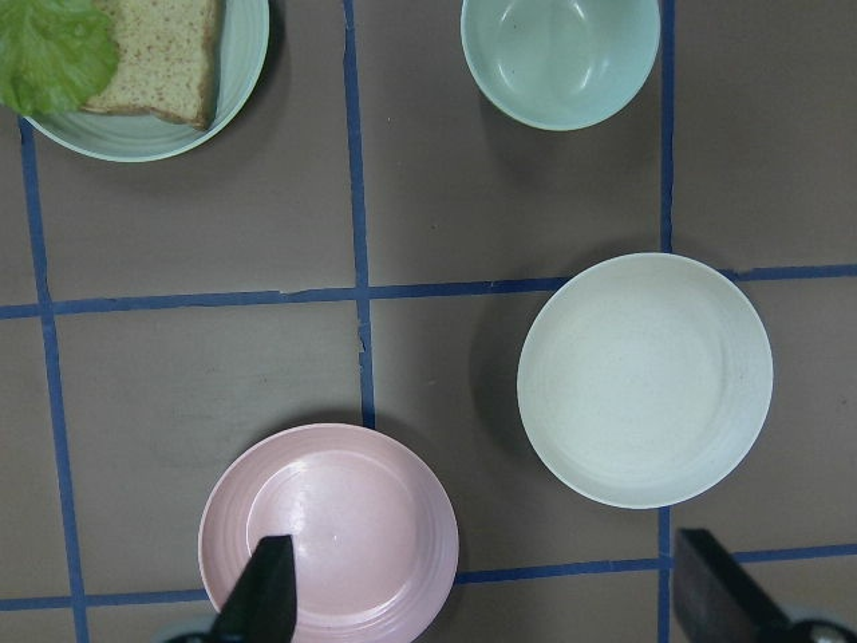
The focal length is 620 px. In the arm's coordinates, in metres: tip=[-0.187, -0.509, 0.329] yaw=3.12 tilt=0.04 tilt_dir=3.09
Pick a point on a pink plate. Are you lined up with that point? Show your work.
Pink plate: at (364, 509)
Spot straight below the gripper: (429, 349)
Offset right in the image ≈ -0.055 m
Offset up in the image ≈ -0.132 m
Image right, in the arm's axes = (cos(yaw), sin(yaw)) = (cos(3.12), sin(3.12)) = (-1.000, 0.022)
Image up, in the arm's axes = (-sin(yaw), cos(yaw)) = (-0.022, -1.000)
Move = offset right × image right + offset up × image up = -0.055 × (-1.000, 0.022) + (-0.132) × (-0.022, -1.000) = (0.058, 0.131) m
Target = tip + move = (-0.187, -0.509) + (0.058, 0.131) = (-0.129, -0.378) m
Length of the move = √(0.058² + 0.131²) = 0.143 m
Lined up (within 0.02 m)? 0.143 ≥ 0.02, so no
